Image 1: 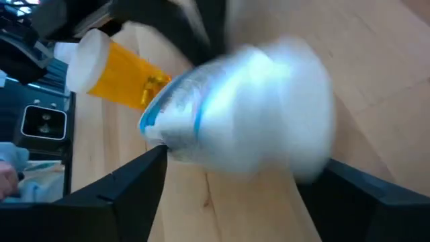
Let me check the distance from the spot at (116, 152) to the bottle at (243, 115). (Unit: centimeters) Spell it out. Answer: Eighteen centimetres
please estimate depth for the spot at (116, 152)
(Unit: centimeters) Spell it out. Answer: Twenty-one centimetres
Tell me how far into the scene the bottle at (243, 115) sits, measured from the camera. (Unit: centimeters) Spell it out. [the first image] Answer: Seven centimetres
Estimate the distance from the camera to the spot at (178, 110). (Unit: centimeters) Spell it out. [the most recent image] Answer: Nine centimetres
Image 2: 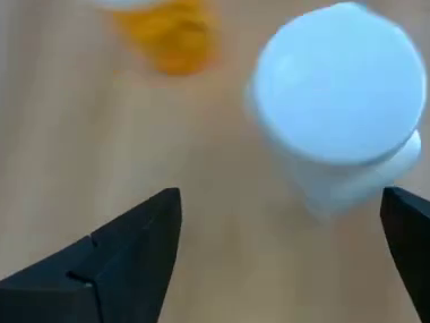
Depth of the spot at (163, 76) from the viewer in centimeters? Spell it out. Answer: Eighteen centimetres
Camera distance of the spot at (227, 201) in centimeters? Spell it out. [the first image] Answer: Thirteen centimetres
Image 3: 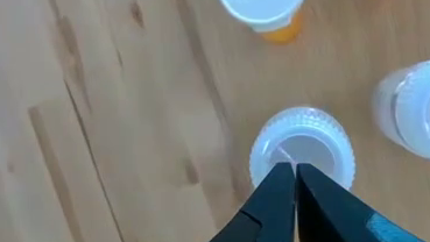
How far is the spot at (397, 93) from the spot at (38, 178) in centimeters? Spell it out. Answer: Thirty-four centimetres
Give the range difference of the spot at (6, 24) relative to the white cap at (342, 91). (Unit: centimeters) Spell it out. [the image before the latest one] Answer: Twelve centimetres
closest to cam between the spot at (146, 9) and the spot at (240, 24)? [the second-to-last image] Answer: The spot at (146, 9)
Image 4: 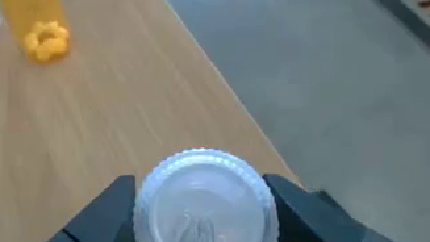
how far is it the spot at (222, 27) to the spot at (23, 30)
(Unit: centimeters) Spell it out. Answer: One hundred thirty-four centimetres
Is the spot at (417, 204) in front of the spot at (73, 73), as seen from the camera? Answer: Nope
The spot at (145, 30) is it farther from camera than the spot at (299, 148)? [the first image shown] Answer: Yep
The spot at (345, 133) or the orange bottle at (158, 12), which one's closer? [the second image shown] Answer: The spot at (345, 133)
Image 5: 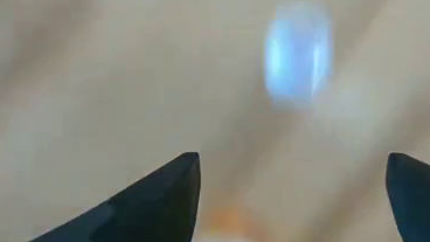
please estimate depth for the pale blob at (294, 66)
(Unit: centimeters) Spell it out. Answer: Twenty-three centimetres
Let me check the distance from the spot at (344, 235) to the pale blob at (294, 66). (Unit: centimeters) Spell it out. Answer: Eleven centimetres
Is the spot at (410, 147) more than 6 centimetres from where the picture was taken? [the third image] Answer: Yep
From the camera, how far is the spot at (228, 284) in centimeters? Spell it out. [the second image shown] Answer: Sixteen centimetres
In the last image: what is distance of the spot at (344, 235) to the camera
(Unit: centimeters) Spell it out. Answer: Twenty-three centimetres
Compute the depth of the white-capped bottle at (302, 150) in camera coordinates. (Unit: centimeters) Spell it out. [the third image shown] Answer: Twelve centimetres
